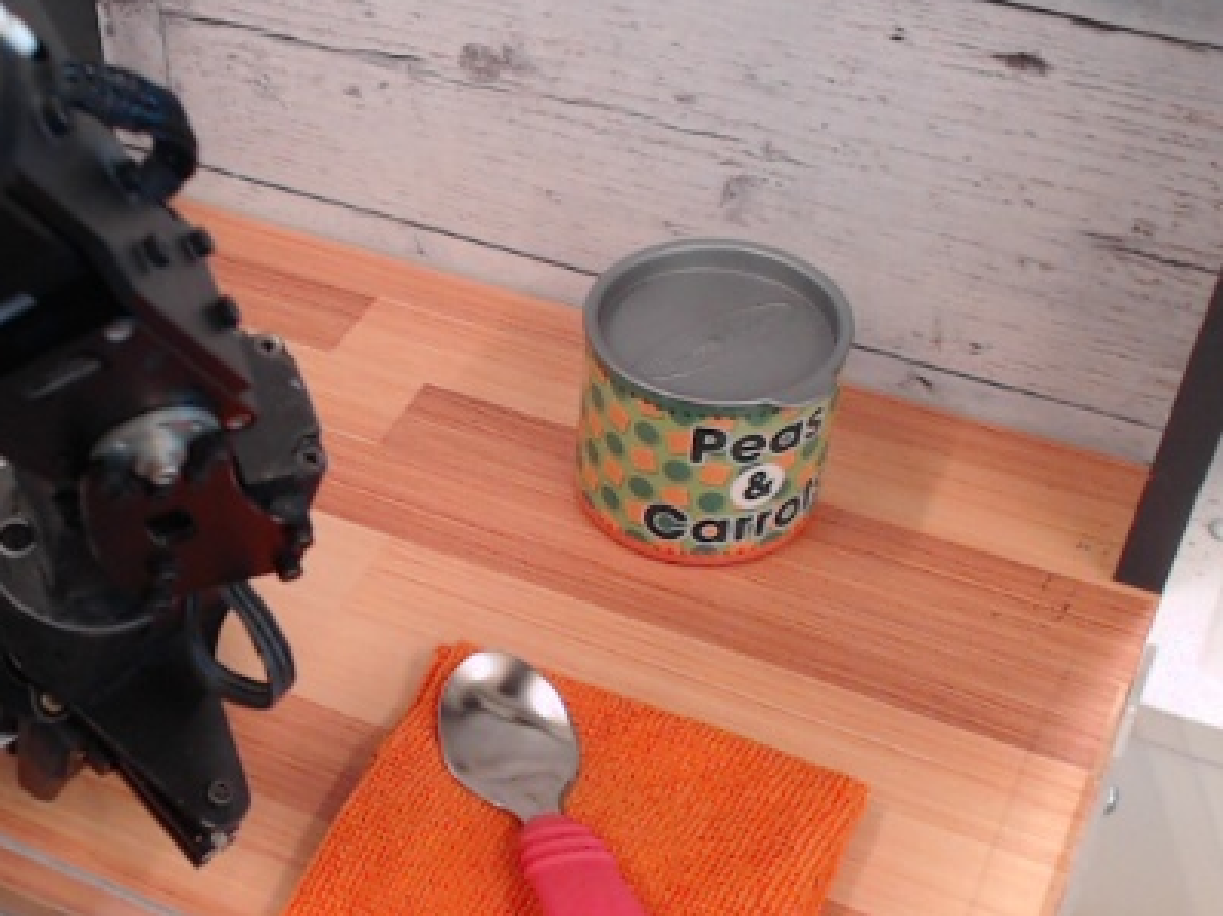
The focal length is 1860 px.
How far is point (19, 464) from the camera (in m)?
0.264
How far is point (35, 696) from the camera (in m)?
0.421
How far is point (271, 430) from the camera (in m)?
0.312
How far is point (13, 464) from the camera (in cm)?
26.3
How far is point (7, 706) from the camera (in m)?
0.412
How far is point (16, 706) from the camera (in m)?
0.417
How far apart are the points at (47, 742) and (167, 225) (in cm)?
15.3
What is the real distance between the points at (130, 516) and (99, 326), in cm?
4.9
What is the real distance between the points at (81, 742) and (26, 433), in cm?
13.8
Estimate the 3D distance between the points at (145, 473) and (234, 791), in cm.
11.4
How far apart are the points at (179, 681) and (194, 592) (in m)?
0.059
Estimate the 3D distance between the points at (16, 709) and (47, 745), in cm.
3.7
